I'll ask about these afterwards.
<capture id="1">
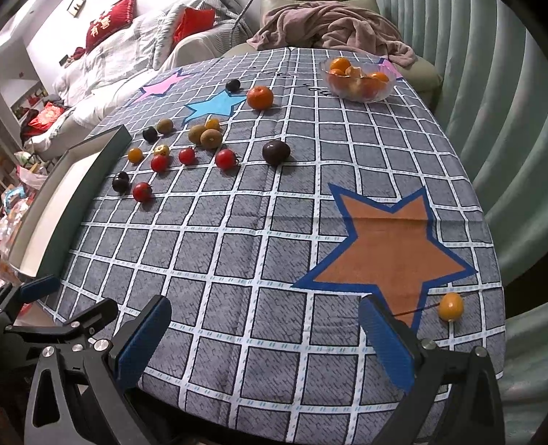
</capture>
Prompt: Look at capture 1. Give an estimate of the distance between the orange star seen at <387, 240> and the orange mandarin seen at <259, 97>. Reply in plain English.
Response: Taking depth into account, the orange star seen at <387, 240> and the orange mandarin seen at <259, 97> are 9.7in apart.

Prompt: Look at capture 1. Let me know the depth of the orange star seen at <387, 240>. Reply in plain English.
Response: The estimated depth of the orange star seen at <387, 240> from the camera is 6.5in.

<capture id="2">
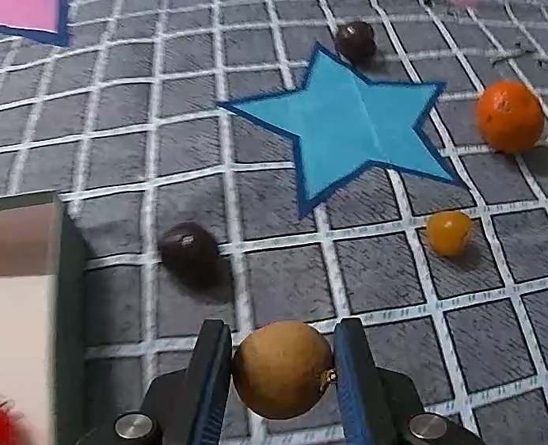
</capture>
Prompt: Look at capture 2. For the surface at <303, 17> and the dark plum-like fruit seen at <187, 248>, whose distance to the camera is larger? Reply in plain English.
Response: Between the surface at <303, 17> and the dark plum-like fruit seen at <187, 248>, the object deeper in the scene is the surface at <303, 17>.

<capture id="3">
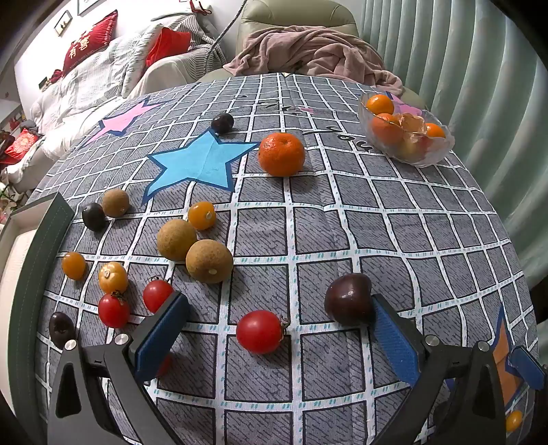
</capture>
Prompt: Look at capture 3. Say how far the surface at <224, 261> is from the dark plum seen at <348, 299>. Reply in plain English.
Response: Straight-line distance, the surface at <224, 261> to the dark plum seen at <348, 299>: 2.6in.

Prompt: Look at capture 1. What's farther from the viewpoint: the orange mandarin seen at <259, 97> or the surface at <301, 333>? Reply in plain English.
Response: Measured from the camera, the farther of the orange mandarin seen at <259, 97> and the surface at <301, 333> is the orange mandarin seen at <259, 97>.

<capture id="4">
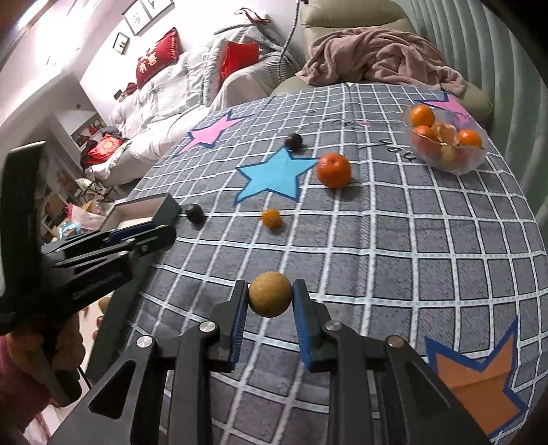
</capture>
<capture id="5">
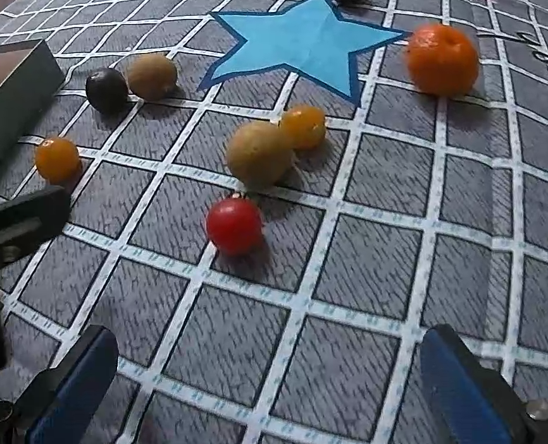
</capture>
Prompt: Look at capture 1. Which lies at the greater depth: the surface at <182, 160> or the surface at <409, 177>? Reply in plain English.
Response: Between the surface at <409, 177> and the surface at <182, 160>, the one that lies farther from the camera is the surface at <182, 160>.

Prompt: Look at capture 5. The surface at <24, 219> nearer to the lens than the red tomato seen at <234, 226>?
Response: Yep.

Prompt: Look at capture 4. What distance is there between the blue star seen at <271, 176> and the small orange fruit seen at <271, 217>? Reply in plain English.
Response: The Euclidean distance from the blue star seen at <271, 176> to the small orange fruit seen at <271, 217> measures 3.5in.

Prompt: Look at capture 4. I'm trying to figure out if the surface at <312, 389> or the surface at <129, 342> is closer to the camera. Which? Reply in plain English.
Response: In the depth comparison of the surface at <312, 389> and the surface at <129, 342>, the closer one is the surface at <312, 389>.

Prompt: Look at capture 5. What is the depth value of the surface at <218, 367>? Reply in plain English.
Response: The camera is separated from the surface at <218, 367> by 4.8in.

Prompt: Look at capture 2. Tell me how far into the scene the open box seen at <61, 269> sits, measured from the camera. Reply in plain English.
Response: The estimated depth of the open box seen at <61, 269> from the camera is 7.0in.

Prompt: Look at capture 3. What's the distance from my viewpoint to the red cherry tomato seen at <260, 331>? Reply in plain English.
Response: The red cherry tomato seen at <260, 331> sits 3.5in from the camera.

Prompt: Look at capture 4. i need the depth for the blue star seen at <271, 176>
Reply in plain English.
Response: The blue star seen at <271, 176> appears at a camera distance of 10.7in.

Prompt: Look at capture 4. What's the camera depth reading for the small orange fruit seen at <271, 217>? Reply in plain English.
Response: The scene depth at the small orange fruit seen at <271, 217> is 8.1in.

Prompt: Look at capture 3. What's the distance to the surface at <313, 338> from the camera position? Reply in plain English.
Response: The surface at <313, 338> sits 3.9in from the camera.

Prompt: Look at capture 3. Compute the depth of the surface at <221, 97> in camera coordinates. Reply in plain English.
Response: The camera's distance to the surface at <221, 97> comes out to 12.4in.

